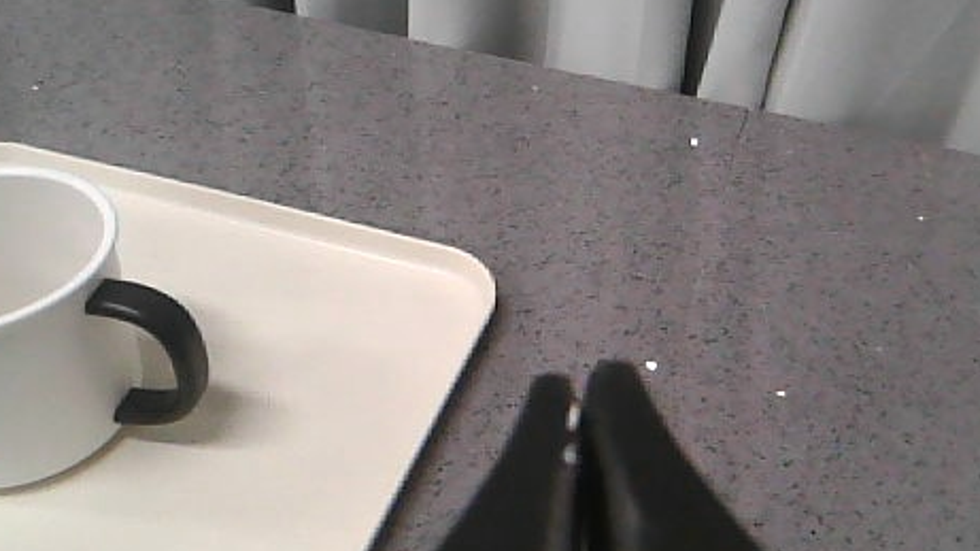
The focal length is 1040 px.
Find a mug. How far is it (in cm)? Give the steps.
Position in the image: (22, 369)
Edge pixels: (55, 171), (55, 473)
Size in pixels = 473 - 171 = 302 px
Physical size: about 11.2 cm
Depth = focal length * physical size / size in pixels = 1040 * 11.2 / 302 = 38.6 cm
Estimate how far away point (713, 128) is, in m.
0.630
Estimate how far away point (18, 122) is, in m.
0.584
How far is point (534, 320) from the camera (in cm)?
48.5
